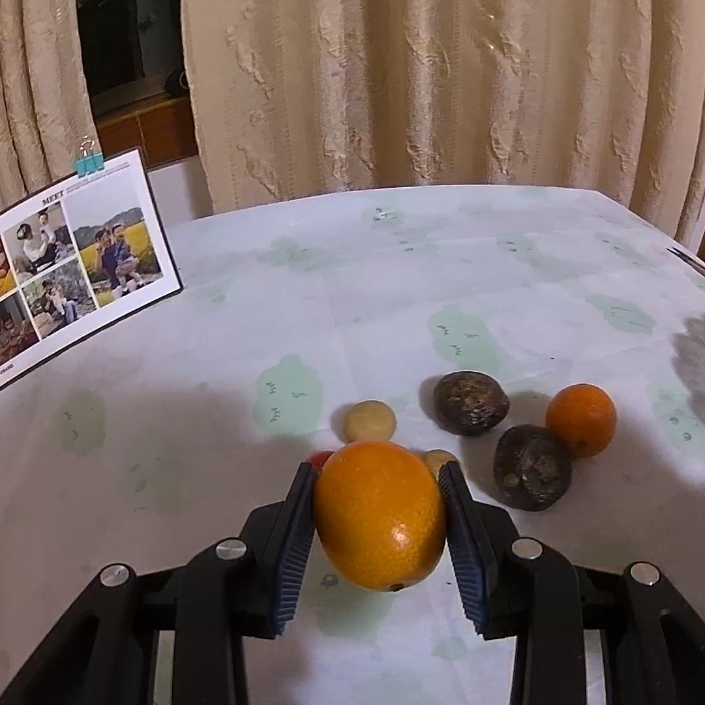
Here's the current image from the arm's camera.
1. If this image were shown on a transparent display and viewed from its back, is the large orange located at (377, 497) to the right or left of the small orange located at (580, 415)?
right
2. After turning the image a quarter turn clockwise, would the large orange located at (377, 497) sit above or below the small orange located at (580, 415)?
above
3. If the lens is focused on the small orange located at (580, 415), should I tell the photographer to turn the focus nearer or farther to sharpen the large orange located at (377, 497)?
nearer
4. If the small orange located at (580, 415) were moved to exactly where the large orange located at (377, 497) is, would it look smaller in the photo?
no
